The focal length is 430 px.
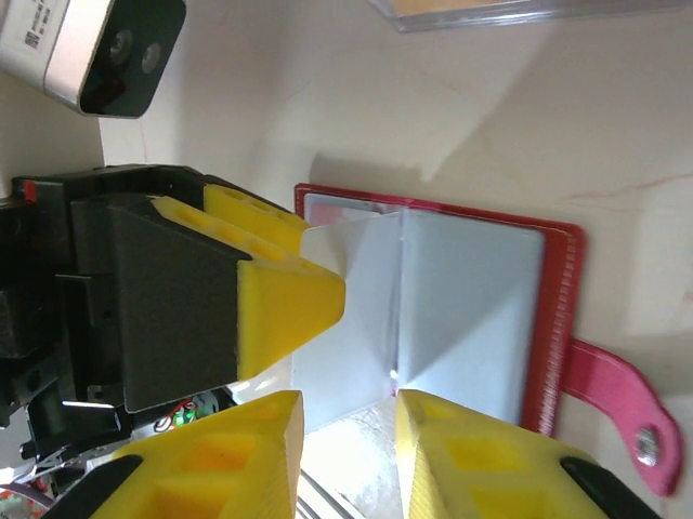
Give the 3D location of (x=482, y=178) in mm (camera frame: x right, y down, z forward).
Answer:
(53, -31, 162)

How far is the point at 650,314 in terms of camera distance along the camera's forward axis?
128mm

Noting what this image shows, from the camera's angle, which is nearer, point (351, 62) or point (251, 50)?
point (351, 62)

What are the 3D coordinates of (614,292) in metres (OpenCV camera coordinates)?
(0.086, 0.011, 0.135)

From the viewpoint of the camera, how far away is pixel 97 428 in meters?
0.371

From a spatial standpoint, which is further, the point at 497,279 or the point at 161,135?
the point at 161,135

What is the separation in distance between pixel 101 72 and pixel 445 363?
160 millimetres

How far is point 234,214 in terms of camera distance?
0.163 m

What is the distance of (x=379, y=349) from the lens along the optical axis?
0.202 metres

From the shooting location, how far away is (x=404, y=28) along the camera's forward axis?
177 mm

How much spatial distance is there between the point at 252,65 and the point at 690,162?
23.5 centimetres

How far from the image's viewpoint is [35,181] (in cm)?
11.4

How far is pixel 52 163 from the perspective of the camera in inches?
5.39

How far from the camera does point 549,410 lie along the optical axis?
0.154 metres

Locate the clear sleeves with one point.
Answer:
[465,314]

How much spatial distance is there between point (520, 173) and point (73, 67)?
0.467ft

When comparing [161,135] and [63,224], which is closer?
[63,224]

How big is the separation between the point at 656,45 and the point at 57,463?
45.8 cm
